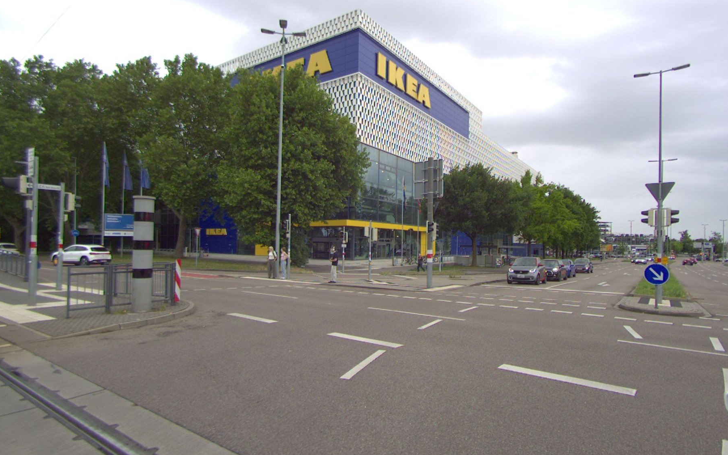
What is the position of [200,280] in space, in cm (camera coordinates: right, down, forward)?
(-730, 229, 1766)

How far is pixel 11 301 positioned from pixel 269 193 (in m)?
22.5

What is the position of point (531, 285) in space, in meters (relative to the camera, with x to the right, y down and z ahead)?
(8.31, 2.76, 19.88)

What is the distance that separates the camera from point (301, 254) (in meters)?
33.8

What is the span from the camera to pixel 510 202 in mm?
42051

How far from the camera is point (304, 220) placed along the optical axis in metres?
32.8

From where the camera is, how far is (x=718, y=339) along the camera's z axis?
294 inches

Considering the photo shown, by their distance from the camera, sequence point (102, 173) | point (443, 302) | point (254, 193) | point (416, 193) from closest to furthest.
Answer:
point (443, 302) → point (416, 193) → point (254, 193) → point (102, 173)

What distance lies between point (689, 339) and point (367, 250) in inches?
711

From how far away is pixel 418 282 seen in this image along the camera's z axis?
2070 cm

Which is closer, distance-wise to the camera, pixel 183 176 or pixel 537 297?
pixel 537 297

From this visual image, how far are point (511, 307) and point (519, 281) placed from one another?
39.1 ft

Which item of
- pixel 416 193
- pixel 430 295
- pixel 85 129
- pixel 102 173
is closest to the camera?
pixel 430 295

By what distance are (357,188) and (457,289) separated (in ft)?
68.0

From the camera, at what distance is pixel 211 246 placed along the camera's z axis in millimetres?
69910

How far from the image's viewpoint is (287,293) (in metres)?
13.3

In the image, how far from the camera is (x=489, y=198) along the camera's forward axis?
39193 mm

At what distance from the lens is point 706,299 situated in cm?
1527

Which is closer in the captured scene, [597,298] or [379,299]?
[379,299]

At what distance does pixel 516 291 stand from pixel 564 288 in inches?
119

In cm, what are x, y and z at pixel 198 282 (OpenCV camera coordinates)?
(-713, 225, 1696)

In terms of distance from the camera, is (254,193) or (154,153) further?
(154,153)

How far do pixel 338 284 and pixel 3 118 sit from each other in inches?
1598
